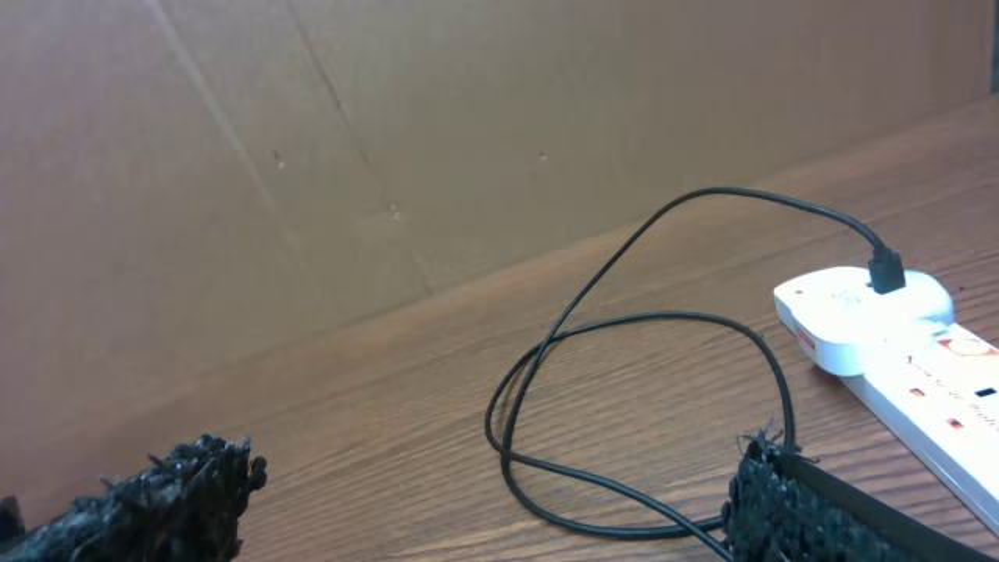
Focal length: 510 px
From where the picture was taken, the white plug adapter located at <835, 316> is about 10.9 inches away.
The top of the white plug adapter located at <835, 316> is 2.3 inches above the table.
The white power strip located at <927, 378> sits 10.0 inches from the camera.
